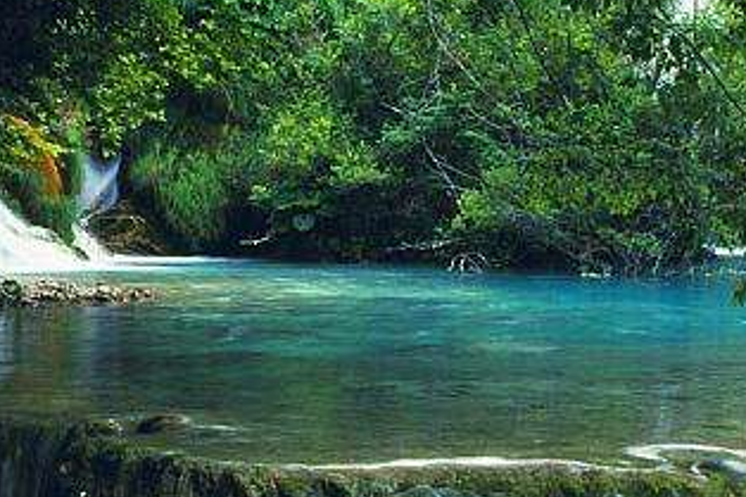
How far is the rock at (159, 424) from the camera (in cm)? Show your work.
Opposite edges: (134, 429), (186, 417)
Physical size ~ 29.6 cm
Size in the image = sqrt((186 - 134)**2 + (429 - 417)**2) = 53 px
Focal length ~ 1400 px
Distance from the camera = focal length * physical size / size in the image = 1400 * 29.6 / 53 = 781.9 cm
